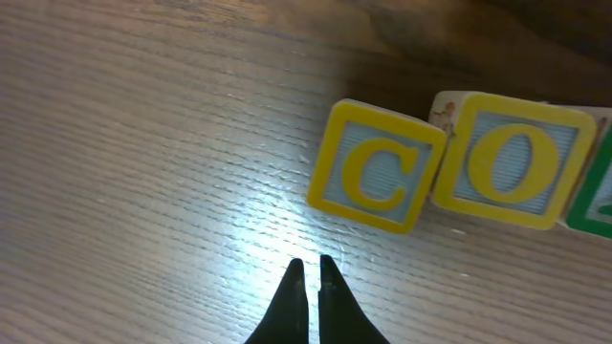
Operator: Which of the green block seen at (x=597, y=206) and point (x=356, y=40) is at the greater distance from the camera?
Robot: Point (x=356, y=40).
